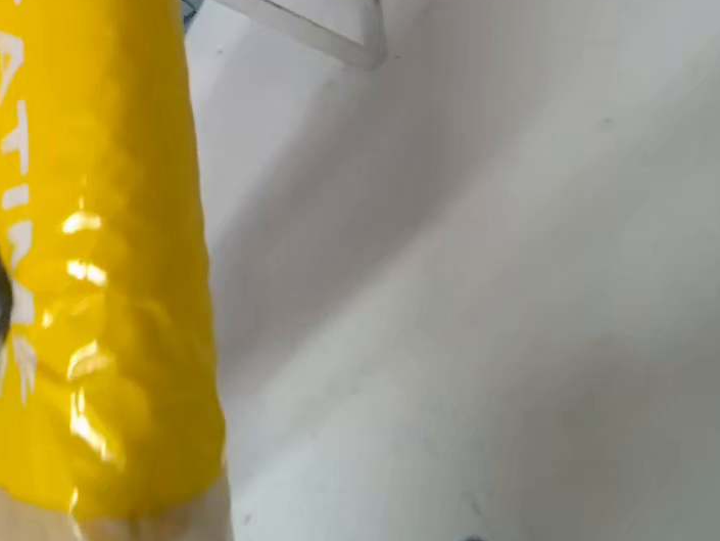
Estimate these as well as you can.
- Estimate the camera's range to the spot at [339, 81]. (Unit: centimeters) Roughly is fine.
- Approximately 36 centimeters
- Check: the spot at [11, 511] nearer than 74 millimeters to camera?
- No
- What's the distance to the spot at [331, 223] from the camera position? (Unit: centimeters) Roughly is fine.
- Approximately 34 centimeters
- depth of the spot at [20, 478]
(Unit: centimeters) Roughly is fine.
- Approximately 12 centimeters
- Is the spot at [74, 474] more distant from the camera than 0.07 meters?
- Yes
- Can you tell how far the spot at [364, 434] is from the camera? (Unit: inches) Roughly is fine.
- Approximately 12 inches
